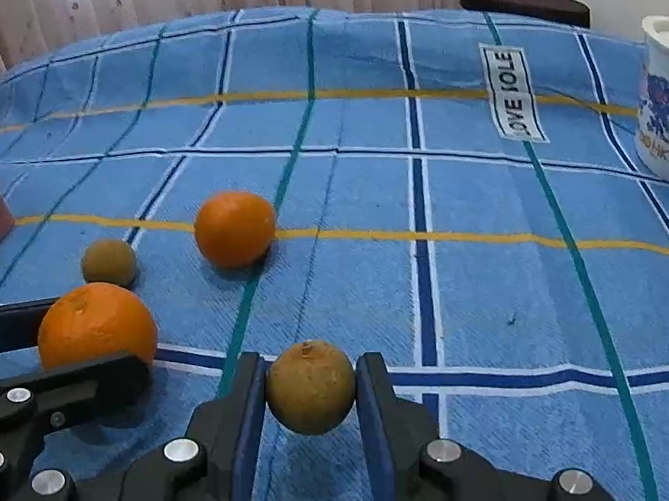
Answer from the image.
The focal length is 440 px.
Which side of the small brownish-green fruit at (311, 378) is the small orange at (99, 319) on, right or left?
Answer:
Left.
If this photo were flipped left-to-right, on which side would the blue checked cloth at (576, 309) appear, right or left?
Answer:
Left.
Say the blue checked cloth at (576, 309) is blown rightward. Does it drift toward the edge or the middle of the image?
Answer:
The edge.
